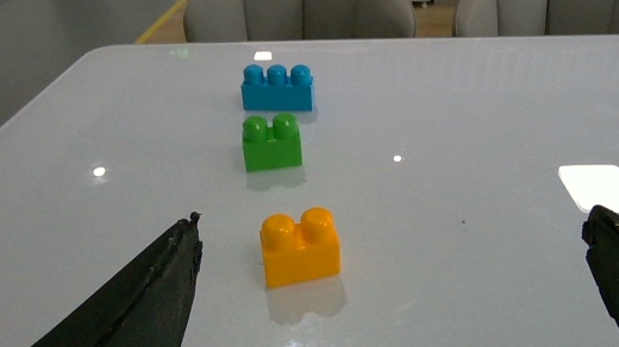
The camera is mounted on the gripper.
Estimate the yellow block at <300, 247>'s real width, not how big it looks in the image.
It measures about 0.064 meters.
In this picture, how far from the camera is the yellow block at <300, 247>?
I'd say 0.382 meters.
